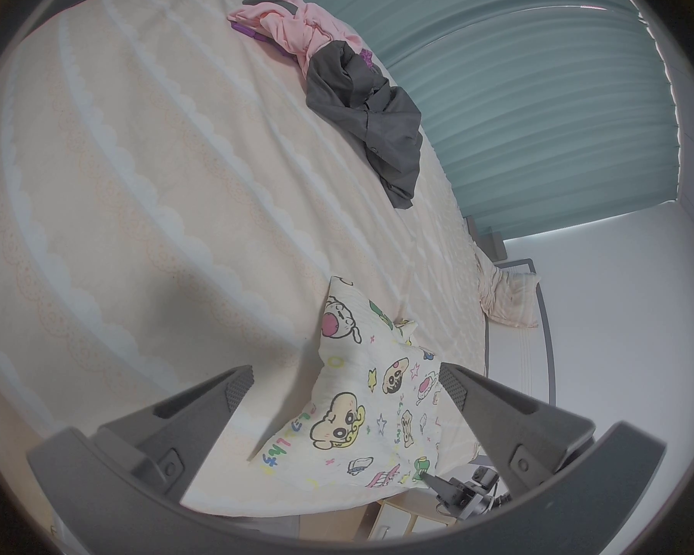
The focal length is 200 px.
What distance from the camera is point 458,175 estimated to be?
1.286 m

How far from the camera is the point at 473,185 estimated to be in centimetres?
129.6

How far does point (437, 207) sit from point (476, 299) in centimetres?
68.2

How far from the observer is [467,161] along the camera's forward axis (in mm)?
1175

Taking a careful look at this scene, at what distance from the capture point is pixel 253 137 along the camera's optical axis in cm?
15.6

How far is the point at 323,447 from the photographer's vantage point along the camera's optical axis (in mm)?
108

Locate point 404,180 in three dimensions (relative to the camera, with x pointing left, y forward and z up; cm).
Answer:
(-10.3, 32.5, 17.3)

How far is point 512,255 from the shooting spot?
143.6 cm

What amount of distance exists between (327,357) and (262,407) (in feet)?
0.213

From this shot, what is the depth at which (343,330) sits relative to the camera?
0.165m

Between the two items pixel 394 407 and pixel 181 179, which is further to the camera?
pixel 394 407

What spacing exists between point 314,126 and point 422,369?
1.211ft

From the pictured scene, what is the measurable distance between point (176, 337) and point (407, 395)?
248mm

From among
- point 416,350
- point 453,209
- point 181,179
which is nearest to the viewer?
point 181,179

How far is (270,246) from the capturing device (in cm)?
16.0

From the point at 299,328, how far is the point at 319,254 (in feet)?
0.248

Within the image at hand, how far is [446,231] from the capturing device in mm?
672

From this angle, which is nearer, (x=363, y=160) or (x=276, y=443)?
(x=276, y=443)

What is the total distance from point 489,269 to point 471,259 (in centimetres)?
30.5

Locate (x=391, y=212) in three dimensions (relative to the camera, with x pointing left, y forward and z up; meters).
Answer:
(-0.082, 0.347, 0.118)

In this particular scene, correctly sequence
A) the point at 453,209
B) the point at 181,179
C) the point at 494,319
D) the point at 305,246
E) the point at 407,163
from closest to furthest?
the point at 181,179 < the point at 305,246 < the point at 407,163 < the point at 453,209 < the point at 494,319

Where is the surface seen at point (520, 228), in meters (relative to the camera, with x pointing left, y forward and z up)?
(-1.595, 1.443, 0.441)

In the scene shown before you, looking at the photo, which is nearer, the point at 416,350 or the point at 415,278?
the point at 416,350
